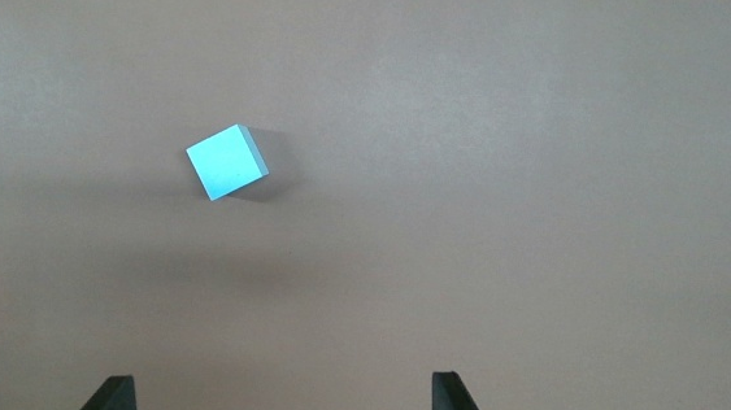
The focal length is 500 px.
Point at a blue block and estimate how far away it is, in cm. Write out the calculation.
Position in the image: (227, 161)
Opposite edges: (214, 135), (240, 187)
Size in the image = √((240 - 214)² + (187 - 135)²) = 58 px
Real size ≈ 5.9 cm
Depth = focal length × real size / size in the image = 500 × 5.9 / 58 = 50.9 cm
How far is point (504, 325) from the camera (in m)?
0.574
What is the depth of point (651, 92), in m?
0.541
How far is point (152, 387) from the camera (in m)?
0.602
